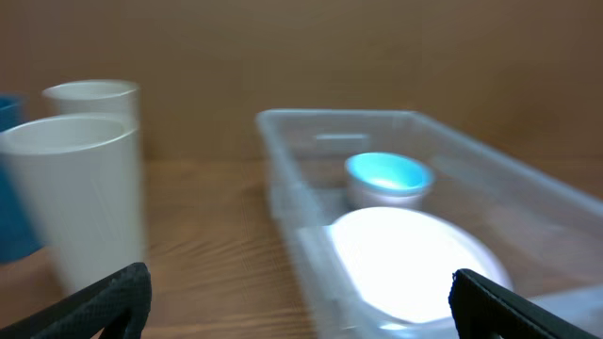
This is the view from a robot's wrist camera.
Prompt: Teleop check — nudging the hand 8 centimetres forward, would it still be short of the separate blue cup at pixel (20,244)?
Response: yep

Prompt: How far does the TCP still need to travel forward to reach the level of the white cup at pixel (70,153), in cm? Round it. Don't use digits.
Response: thirteen centimetres

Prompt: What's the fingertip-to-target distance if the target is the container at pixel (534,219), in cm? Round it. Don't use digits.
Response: thirty-five centimetres

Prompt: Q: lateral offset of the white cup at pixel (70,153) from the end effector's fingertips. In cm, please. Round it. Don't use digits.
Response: left sixteen centimetres

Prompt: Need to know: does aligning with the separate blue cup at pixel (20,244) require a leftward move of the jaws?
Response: yep

